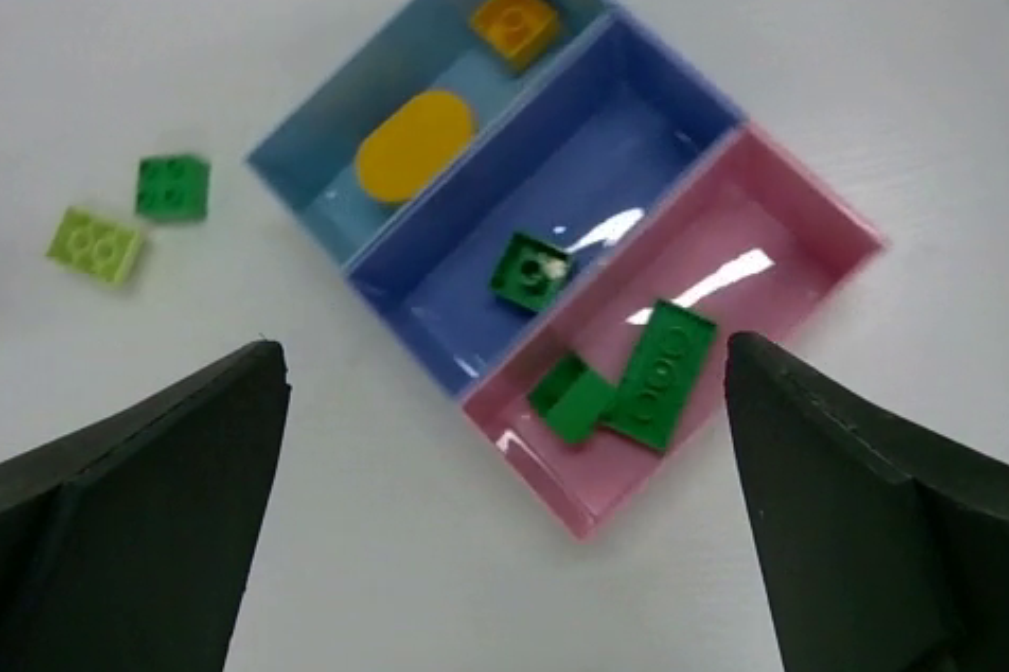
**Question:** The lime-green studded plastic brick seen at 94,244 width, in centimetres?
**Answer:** 3.0 centimetres

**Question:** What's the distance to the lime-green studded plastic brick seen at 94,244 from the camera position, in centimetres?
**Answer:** 43.7 centimetres

